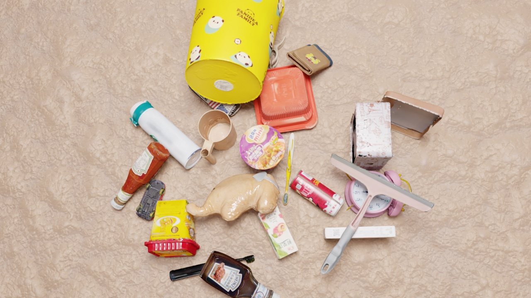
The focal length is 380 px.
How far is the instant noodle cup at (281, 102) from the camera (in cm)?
99.6
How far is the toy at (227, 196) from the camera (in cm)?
93.0
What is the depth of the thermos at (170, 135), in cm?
100.9
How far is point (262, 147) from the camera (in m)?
0.91
